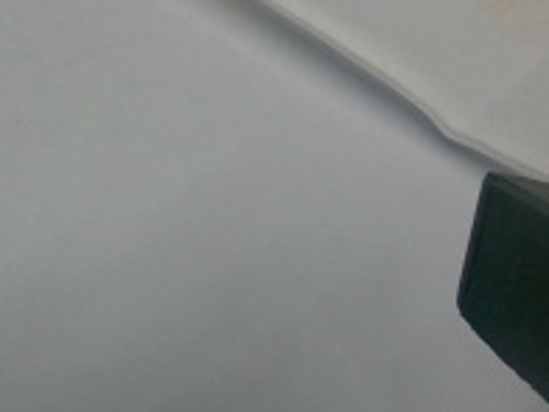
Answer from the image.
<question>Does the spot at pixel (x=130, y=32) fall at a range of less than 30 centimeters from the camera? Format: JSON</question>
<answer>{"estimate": true}</answer>
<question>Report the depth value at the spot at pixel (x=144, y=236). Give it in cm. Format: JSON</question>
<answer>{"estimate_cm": 15.8}</answer>
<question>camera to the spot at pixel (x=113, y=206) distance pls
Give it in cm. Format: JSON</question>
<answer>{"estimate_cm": 16.4}</answer>
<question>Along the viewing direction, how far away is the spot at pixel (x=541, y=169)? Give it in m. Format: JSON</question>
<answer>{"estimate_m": 0.174}</answer>
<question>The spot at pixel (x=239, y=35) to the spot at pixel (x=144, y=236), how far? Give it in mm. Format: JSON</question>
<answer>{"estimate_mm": 92}</answer>
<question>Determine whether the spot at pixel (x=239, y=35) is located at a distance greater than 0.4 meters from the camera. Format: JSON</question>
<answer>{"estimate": false}</answer>
